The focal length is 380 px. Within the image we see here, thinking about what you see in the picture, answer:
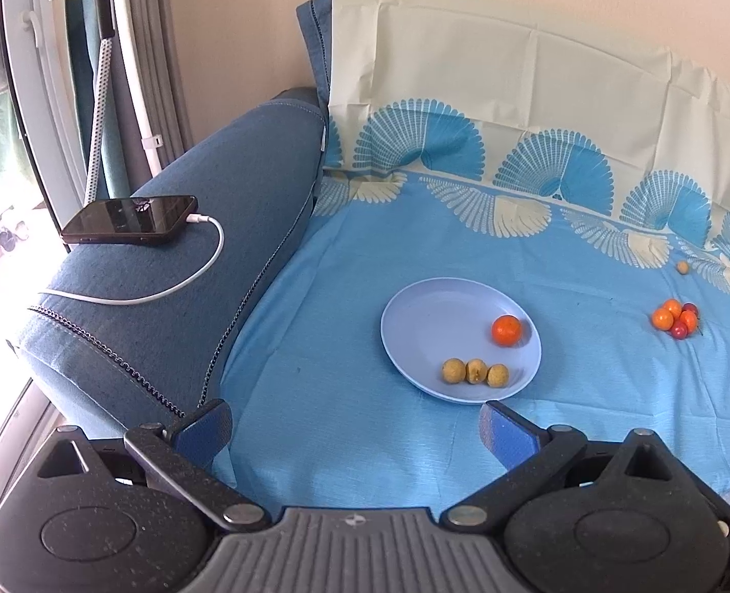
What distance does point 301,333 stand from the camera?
0.456 meters

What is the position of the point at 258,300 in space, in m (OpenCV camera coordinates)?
(-0.138, 0.004, 0.479)

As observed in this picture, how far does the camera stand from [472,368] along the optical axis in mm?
397

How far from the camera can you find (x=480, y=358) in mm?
432

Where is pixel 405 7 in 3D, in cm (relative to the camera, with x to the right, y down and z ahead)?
(7.8, -54.7, 56.4)

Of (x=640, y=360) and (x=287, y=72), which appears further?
(x=287, y=72)

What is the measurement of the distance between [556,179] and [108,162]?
97.9 cm

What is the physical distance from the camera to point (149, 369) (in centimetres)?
27.3

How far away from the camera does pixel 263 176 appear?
1.642ft

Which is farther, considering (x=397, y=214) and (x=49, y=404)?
(x=49, y=404)

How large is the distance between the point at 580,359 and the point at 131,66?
954 millimetres

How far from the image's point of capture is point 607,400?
38.5cm

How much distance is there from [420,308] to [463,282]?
7.5 centimetres

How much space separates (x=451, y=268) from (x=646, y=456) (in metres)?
0.494

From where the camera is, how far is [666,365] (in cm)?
41.7

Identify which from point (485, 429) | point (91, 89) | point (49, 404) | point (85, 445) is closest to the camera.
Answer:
point (85, 445)

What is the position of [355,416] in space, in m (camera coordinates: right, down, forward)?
(-0.010, 0.123, 0.376)

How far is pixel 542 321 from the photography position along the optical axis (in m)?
0.483

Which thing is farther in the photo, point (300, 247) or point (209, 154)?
point (300, 247)

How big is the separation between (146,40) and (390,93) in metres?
0.634

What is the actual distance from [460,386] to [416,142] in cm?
48.3

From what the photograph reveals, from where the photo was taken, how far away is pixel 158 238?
1.049 ft

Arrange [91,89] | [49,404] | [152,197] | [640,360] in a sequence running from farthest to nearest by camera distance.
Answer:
1. [49,404]
2. [91,89]
3. [640,360]
4. [152,197]
